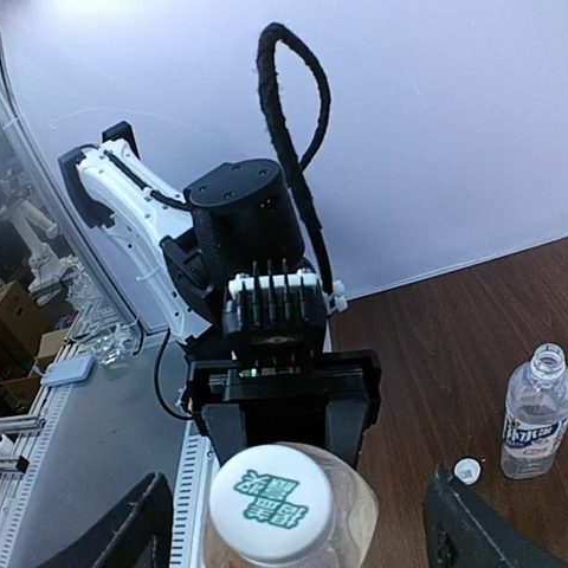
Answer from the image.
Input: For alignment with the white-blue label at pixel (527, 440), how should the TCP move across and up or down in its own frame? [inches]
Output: 8.6 in right, 7.0 in down
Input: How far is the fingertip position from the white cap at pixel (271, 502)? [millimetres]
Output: 13 mm
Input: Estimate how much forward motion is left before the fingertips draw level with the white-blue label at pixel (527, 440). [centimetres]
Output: 16.6 cm
